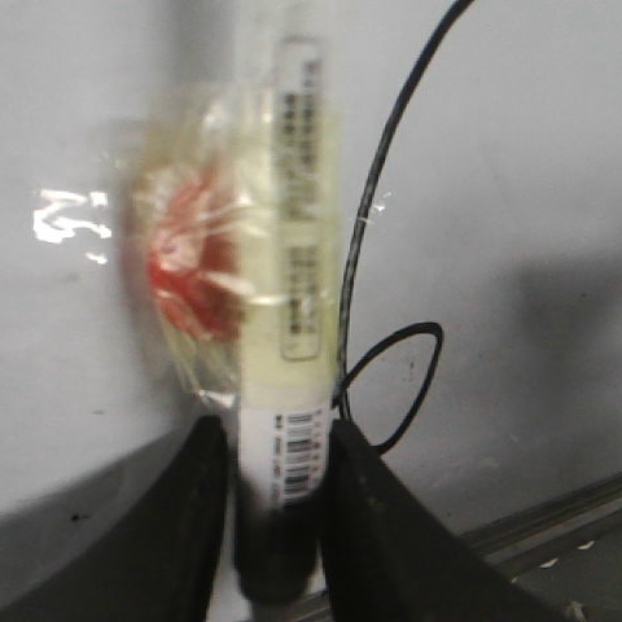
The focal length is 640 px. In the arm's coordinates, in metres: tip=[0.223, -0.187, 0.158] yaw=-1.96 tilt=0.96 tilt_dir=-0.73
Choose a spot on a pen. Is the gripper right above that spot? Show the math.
Pen: at (293, 259)
Where the gripper would land: (272, 466)
Error right in the image ≈ -0.014 m, after correcting for the viewing angle (in raw pixels, the point is right of the landing spot)
Error up in the image ≈ 0.021 m
Image right, in the arm's axes = (cos(yaw), sin(yaw)) = (cos(-1.96), sin(-1.96)) = (-0.379, -0.925)
Image up, in the arm's axes = (-sin(yaw), cos(yaw)) = (0.925, -0.379)
Move = error right · image right + error up · image up = -0.014 · (-0.379, -0.925) + 0.021 · (0.925, -0.379) = (0.025, 0.005) m
Goal = tip + move = (0.223, -0.187) + (0.025, 0.005) = (0.248, -0.182) m
Distance to move = √(0.025² + 0.005²) = 0.025 m
Lined up (within 0.02 m)? 0.025 ≥ 0.02, so no
